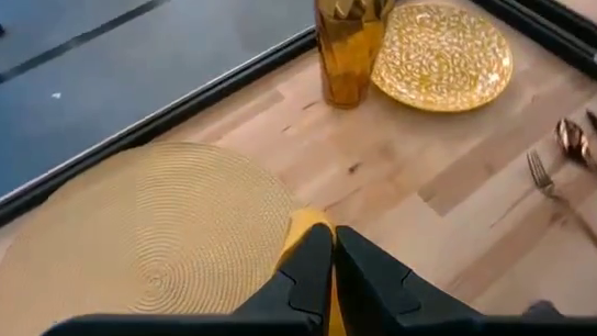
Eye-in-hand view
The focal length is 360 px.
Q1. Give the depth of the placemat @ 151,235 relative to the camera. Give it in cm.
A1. Estimated at 42.4 centimetres.

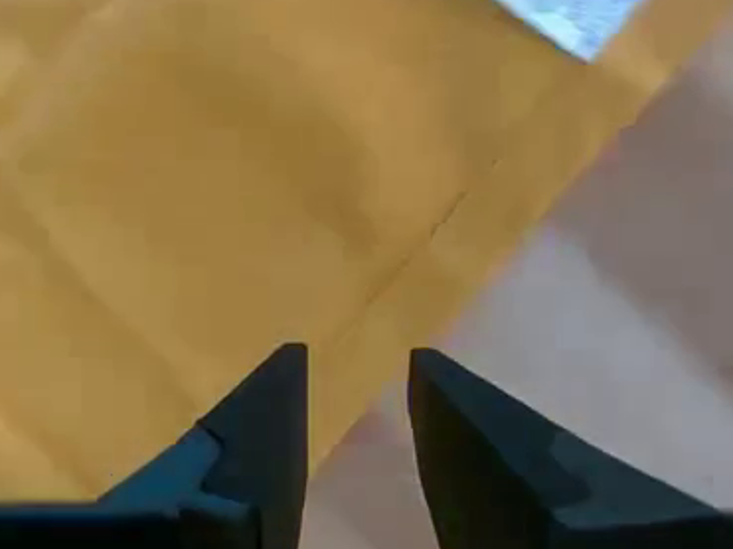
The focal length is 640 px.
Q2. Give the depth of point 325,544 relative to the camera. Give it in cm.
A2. Estimated at 16.5 centimetres.

